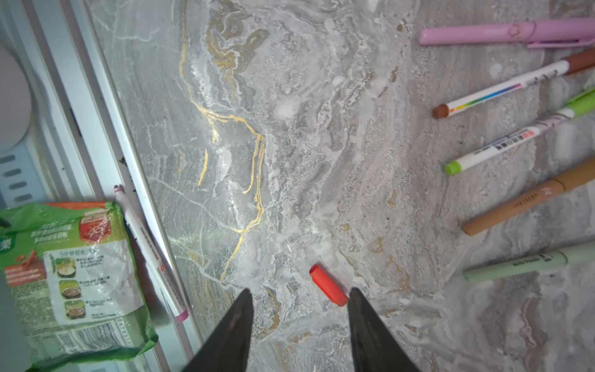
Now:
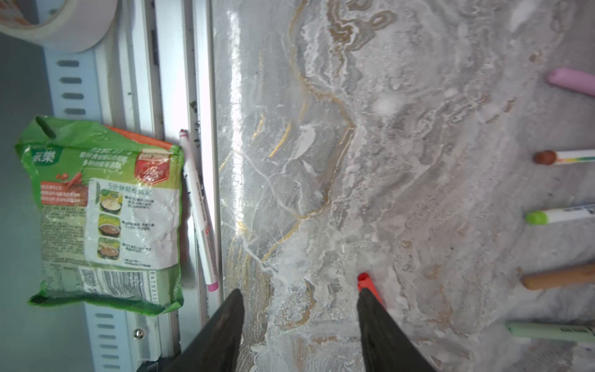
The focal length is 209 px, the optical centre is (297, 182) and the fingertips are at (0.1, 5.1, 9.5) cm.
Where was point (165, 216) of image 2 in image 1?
[118, 266]
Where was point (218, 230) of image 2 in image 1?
[174, 264]
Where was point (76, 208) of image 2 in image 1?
[38, 282]
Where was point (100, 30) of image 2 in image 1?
[23, 124]
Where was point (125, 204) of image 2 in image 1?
[79, 266]
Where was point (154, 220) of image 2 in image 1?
[109, 272]
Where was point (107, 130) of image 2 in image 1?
[47, 206]
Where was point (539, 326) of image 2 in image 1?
[493, 267]
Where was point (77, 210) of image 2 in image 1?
[39, 284]
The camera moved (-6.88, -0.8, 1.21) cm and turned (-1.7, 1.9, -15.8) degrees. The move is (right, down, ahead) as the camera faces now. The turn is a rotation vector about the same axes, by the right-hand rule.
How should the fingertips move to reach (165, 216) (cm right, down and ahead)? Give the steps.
In image 1: (118, 266)
Lens distortion: small
Corrected for the turn = (118, 266) rotated by (1.7, -1.9, 15.8) degrees = (91, 208)
Shift in x = 91 - 165 = -74 px
Pixels from centre = 91 - 297 = -206 px
Depth = (focal length × move right - pixels from centre × move ahead) / shift = (209 × (-6.88) - (-206) × 1.21) / (-74) = (-1437.92 - (-249.26)) / (-74) = -1188.66 / (-74) = 16.1 cm
Right of the camera = (x - centre x) × depth / focal length = (165 - 297) × 16.1 / 209 = -10.2 cm
Down from the camera = (y - centre y) × depth / focal length = (216 - 182) × 16.1 / 209 = 2.6 cm
Offset = (right, down, depth) - fingertips = (-10.2, 2.6, 16.1) - (0.1, 5.1, 9.5) = (-10.3, -2.5, 6.6) cm
Between the fingers? no
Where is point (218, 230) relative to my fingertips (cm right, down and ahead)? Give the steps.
In image 1: (174, 264)
Lens distortion: small
Corrected for the turn = (174, 264) rotated by (1.7, -1.9, 15.8) degrees = (148, 221)
Shift in x = 148 - 218 = -70 px
Pixels from centre = 148 - 297 = -149 px
Depth = (focal length × move right - pixels from centre × move ahead) / shift = (209 × (-6.88) - (-149) × 1.21) / (-70) = (-1437.92 - (-180.29)) / (-70) = -1257.63 / (-70) = 18.0 cm
Right of the camera ≈ -6.9 cm
Down from the camera ≈ 3.8 cm
Offset = (right, down, depth) - fingertips = (-6.9, 3.8, 18.0) - (0.1, 5.1, 9.5) = (-7.0, -1.3, 8.5) cm
Between the fingers? no
